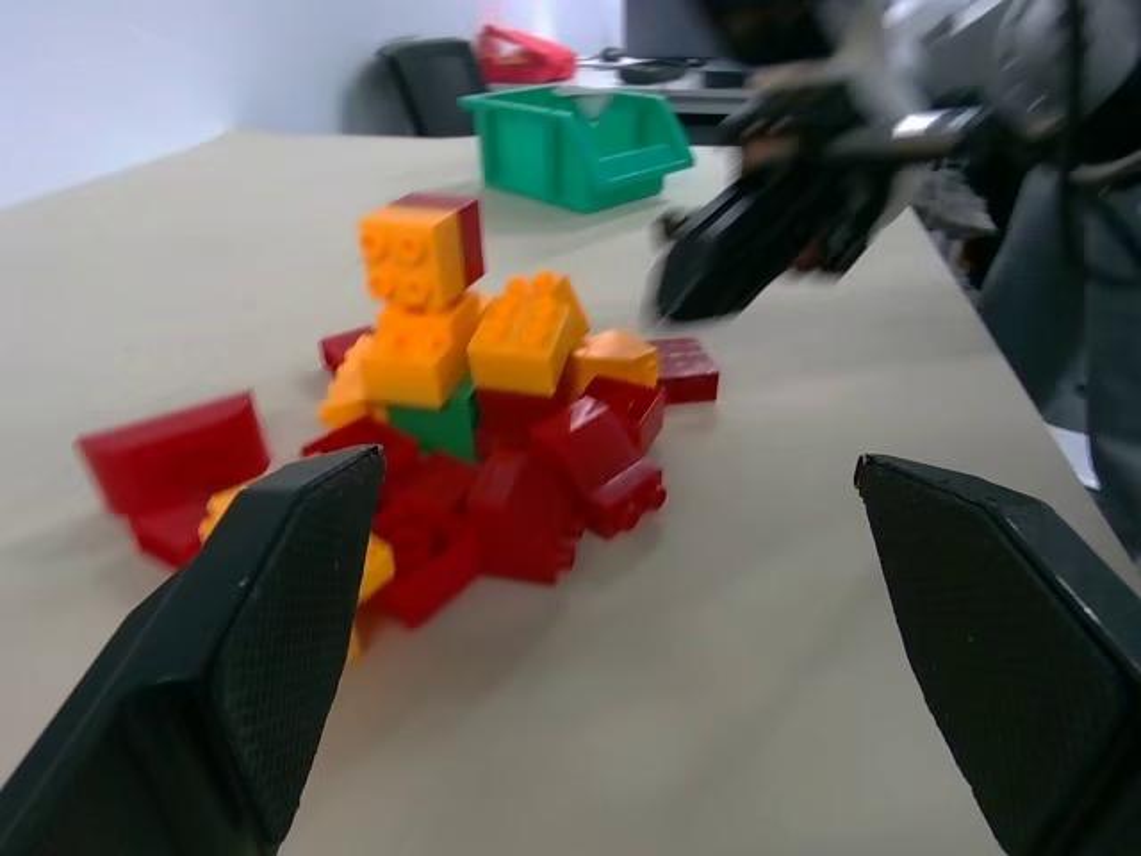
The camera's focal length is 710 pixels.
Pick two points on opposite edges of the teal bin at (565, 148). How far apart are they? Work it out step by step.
Physical size ≈ 18.3 cm
Opposite edges: (482, 148), (689, 148)
Size in pixels = 689 - 482 = 207 px
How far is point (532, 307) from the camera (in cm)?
26.1
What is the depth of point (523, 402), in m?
0.253
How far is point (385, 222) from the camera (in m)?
0.230
